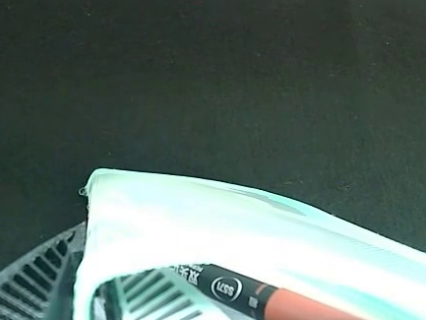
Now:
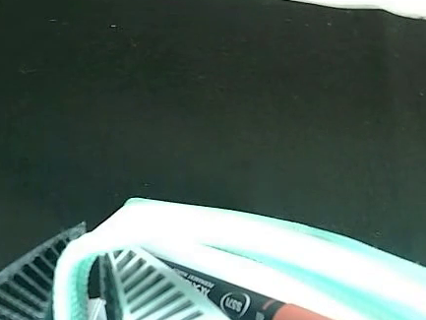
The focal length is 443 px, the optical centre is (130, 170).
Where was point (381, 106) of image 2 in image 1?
[345, 58]
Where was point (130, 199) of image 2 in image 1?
[96, 170]
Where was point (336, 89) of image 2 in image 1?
[299, 43]
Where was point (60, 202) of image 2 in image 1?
[22, 177]
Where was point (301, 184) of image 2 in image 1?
[266, 142]
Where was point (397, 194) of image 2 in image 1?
[365, 145]
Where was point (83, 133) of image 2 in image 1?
[41, 107]
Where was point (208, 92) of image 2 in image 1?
[167, 56]
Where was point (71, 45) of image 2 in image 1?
[24, 19]
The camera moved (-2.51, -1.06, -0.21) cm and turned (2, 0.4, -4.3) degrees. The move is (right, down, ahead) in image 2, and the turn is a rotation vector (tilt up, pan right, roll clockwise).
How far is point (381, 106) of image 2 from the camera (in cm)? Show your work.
In image 1: (345, 58)
Lens distortion: small
Corrected for the turn = (345, 58) rotated by (-2, -0.4, 4.3) degrees = (347, 91)
Parallax in x = 347 - 381 = -34 px
Pixels from centre = 347 - 130 = 217 px
Depth = (focal length * move right - pixels from centre * move ahead) / parallax = (443 * (-2.51) - 217 * (-0.21)) / (-34) = (-1111.93 - (-45.57)) / (-34) = -1066.36 / (-34) = 31.4 cm
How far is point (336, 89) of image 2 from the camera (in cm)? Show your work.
In image 1: (299, 43)
Lens distortion: small
Corrected for the turn = (299, 43) rotated by (-2, -0.4, 4.3) degrees = (302, 73)
Parallax in x = 302 - 336 = -34 px
Pixels from centre = 302 - 130 = 172 px
Depth = (focal length * move right - pixels from centre * move ahead) / parallax = (443 * (-2.51) - 172 * (-0.21)) / (-34) = (-1111.93 - (-36.12)) / (-34) = -1075.81 / (-34) = 31.6 cm
